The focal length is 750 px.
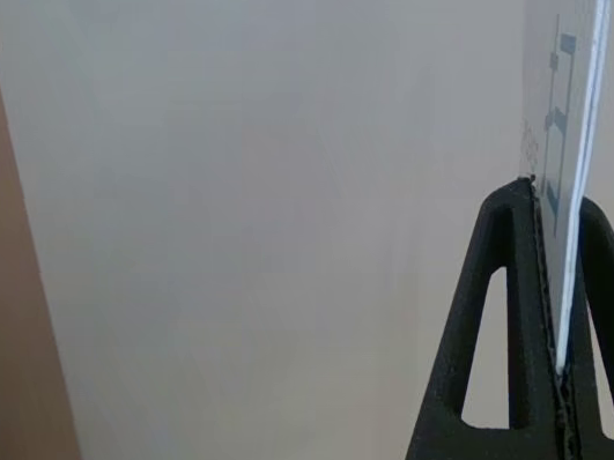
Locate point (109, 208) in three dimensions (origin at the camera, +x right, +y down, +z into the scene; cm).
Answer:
(-10.4, -1.1, 43.6)

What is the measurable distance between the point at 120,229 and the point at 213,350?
84 millimetres

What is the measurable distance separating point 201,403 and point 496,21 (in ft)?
1.044

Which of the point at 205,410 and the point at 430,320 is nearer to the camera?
the point at 430,320

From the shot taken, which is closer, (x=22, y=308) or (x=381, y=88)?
(x=381, y=88)

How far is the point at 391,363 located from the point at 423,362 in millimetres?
17

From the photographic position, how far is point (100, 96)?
395 millimetres

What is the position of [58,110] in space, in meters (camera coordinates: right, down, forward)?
(-0.124, -0.061, 0.421)

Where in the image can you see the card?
[572,61]

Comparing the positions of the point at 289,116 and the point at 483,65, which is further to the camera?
the point at 289,116

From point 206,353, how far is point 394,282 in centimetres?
15.7

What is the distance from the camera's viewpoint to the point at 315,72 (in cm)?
30.7

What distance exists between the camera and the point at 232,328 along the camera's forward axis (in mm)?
424

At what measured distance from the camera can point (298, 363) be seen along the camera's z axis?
1.330 feet

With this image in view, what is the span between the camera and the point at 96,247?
464 mm

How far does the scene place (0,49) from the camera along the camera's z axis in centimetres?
42.5

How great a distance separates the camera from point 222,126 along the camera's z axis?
0.354 metres

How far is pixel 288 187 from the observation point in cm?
34.8
